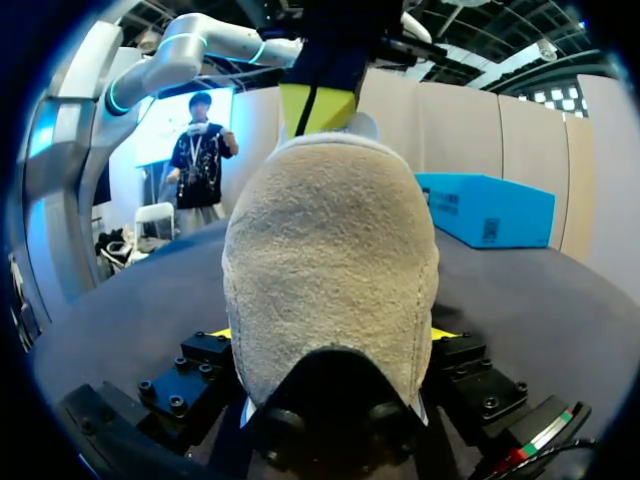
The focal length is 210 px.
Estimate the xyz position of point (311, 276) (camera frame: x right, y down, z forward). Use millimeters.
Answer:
(-2, 10, 58)

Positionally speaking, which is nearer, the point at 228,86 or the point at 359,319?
the point at 359,319

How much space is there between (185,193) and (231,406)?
1.635 meters

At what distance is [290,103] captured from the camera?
0.319 feet

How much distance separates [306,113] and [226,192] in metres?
2.124

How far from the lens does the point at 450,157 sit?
59.12 inches

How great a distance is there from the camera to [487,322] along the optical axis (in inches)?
5.36

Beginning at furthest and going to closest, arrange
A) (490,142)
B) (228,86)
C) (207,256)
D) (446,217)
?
(228,86), (490,142), (446,217), (207,256)

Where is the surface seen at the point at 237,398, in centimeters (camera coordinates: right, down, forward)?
(-3.7, 6.7, 6.6)

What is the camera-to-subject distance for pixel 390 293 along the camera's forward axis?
0.189 feet

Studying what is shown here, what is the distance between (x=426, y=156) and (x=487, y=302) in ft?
5.931

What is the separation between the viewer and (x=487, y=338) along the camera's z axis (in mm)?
118

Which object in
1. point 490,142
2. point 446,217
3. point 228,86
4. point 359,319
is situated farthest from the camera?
point 228,86

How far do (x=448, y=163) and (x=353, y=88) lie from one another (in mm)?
1910

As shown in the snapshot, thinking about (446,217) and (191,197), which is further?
(191,197)

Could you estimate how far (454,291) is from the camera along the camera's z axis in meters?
0.195

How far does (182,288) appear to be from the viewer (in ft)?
0.703

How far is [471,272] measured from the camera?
0.770ft

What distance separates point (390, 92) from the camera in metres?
1.396

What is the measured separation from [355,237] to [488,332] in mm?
166

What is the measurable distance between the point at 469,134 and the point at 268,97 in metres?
1.927

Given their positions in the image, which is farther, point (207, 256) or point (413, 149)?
point (413, 149)

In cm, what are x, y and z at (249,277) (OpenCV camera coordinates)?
(-2.2, 1.1, 6.3)
